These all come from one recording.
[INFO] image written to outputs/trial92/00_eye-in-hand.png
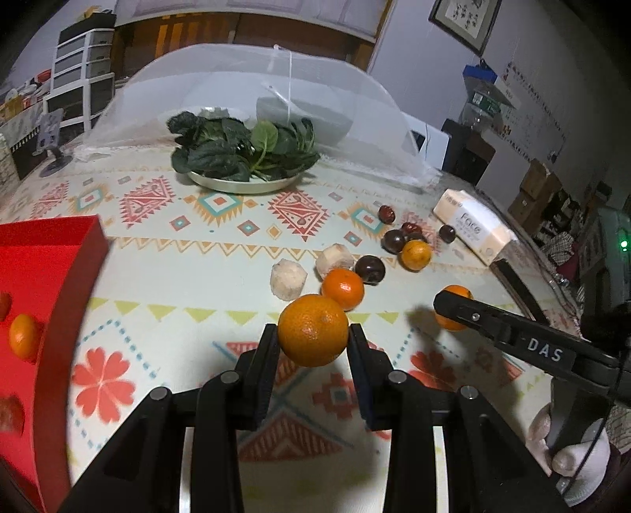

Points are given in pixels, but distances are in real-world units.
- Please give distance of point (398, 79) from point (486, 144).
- 28.1 in
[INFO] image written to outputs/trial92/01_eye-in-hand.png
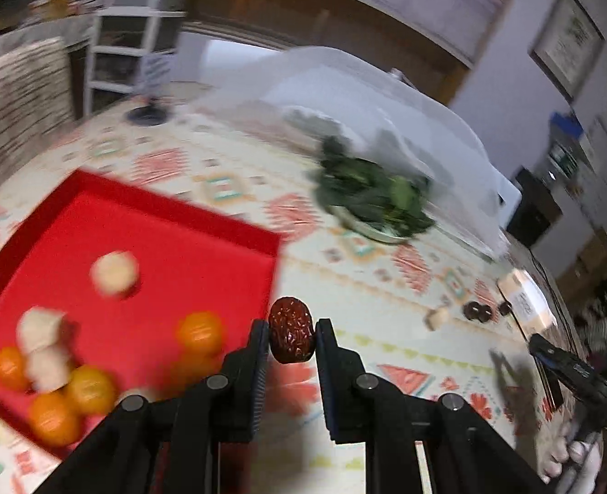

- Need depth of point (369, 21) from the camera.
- 41.6 in
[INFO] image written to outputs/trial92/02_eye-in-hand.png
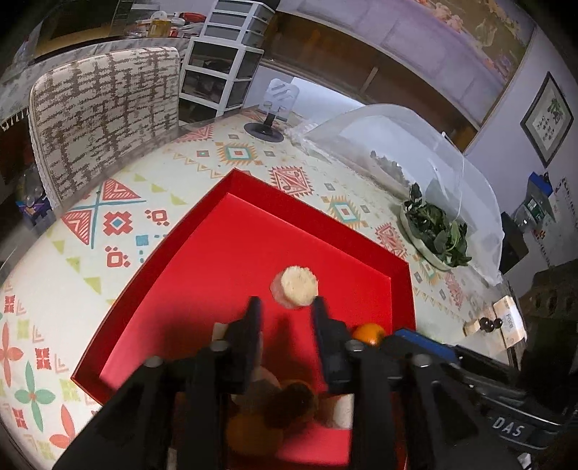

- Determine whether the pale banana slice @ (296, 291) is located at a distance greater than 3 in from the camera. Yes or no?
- Yes
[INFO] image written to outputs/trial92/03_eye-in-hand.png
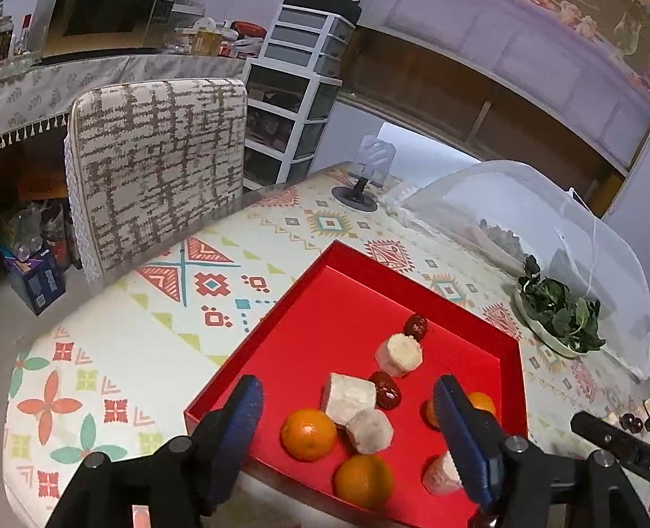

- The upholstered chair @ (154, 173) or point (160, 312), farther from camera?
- The upholstered chair @ (154, 173)
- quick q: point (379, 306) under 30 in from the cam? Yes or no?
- Yes
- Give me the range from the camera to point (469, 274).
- 18.2 in
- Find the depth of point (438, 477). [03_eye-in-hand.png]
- 6.4 in
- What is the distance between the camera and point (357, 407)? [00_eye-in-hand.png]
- 5.5 in
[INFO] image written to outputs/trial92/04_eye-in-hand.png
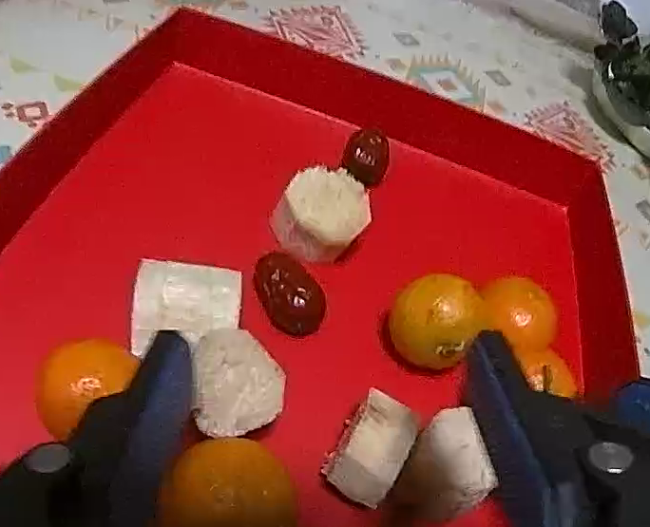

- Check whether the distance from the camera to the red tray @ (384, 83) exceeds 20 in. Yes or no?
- No
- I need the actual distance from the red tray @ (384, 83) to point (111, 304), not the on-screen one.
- 6.5 in
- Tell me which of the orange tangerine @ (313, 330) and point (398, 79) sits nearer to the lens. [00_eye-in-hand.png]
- The orange tangerine @ (313, 330)
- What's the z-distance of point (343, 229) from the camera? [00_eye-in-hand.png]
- 10.7 in
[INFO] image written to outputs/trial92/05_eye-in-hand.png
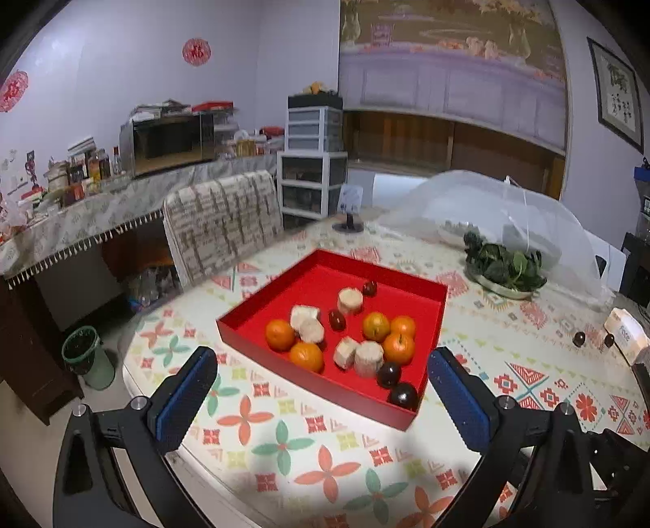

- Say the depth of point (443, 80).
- 39.9 in
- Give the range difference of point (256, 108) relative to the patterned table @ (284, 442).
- 61.1 in
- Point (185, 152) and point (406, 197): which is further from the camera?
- Point (185, 152)
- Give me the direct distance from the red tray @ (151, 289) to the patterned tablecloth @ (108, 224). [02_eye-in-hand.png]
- 3.3 in
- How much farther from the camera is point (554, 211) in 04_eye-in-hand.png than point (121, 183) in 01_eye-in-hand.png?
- 2.7 in
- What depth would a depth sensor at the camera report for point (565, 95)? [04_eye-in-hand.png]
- 15.9 in
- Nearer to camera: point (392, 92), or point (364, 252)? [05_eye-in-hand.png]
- Point (364, 252)
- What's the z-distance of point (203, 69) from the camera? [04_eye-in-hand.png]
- 11.3 in
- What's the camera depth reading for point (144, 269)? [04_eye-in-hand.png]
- 6.4 in
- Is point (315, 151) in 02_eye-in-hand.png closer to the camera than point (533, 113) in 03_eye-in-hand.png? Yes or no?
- Yes
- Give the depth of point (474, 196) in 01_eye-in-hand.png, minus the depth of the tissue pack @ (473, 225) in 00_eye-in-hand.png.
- 6.7 in
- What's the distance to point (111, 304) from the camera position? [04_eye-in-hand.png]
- 7.4 in
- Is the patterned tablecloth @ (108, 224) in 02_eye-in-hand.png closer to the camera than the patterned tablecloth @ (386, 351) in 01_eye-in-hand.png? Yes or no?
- Yes
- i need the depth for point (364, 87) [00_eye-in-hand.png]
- 14.4 in
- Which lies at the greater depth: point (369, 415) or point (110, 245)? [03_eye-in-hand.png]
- Point (110, 245)
